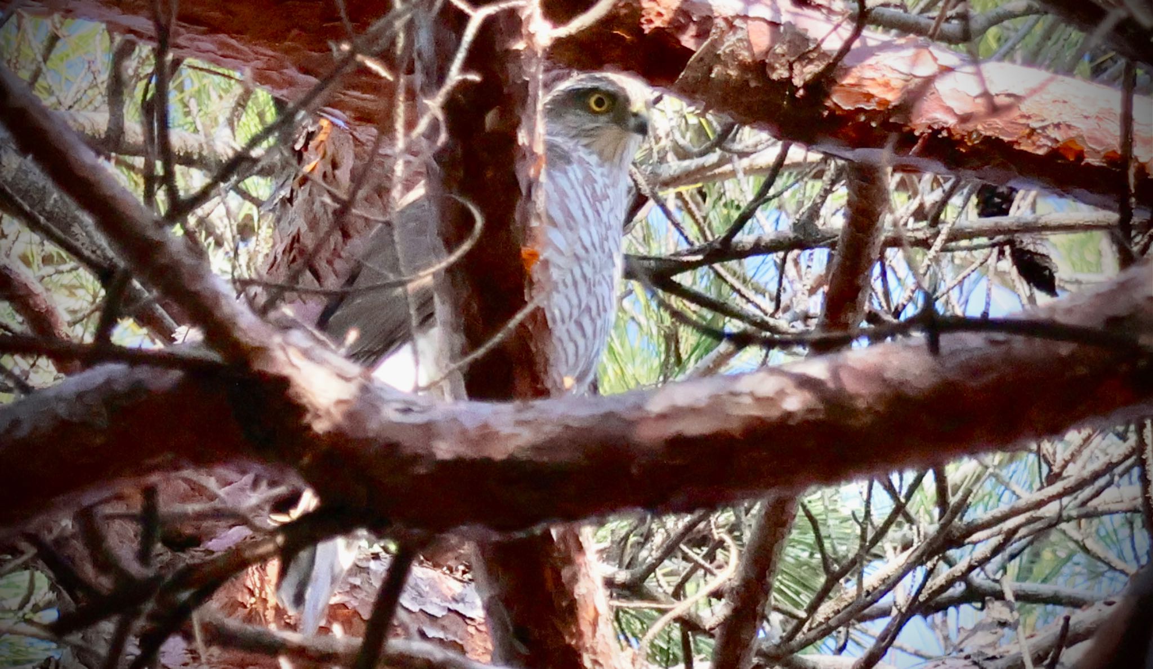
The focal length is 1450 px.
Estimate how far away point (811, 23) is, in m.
0.776
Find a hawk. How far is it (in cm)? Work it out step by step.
Location: (557, 268)
Edges: (280, 591), (644, 102)
Size in the image = sqrt((644 - 280)^2 + (591 - 102)^2) = 610 px
True size: about 35.0 cm
Distance = focal length * true size / size in the image = 1450 * 35.0 / 610 = 83.2 cm
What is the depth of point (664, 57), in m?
0.773
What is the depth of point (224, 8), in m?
0.767
